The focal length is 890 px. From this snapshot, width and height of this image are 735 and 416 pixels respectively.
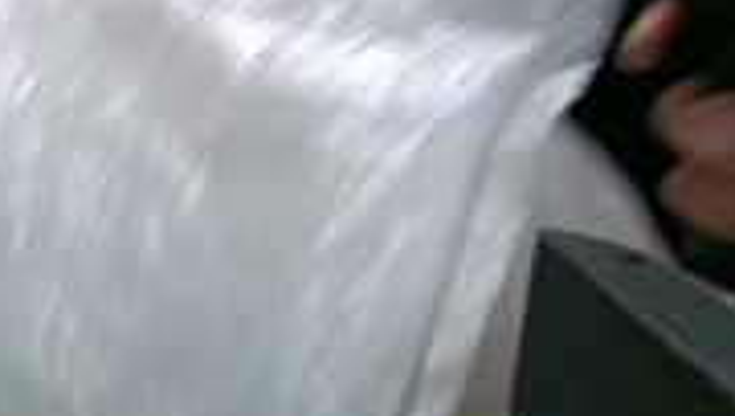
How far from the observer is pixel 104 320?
6.21 inches

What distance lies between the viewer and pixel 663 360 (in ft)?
0.308

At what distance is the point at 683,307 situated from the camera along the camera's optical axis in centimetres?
10.1

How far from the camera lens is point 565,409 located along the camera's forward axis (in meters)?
0.114

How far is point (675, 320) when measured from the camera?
3.83 inches

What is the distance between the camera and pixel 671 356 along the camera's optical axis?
0.304 feet

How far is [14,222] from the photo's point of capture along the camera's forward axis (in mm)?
163

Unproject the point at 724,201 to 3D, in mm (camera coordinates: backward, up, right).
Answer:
(-246, 0, 87)

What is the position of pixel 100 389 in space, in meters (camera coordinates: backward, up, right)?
(-0.155, -0.033, -0.049)

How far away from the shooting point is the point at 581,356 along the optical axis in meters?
0.109

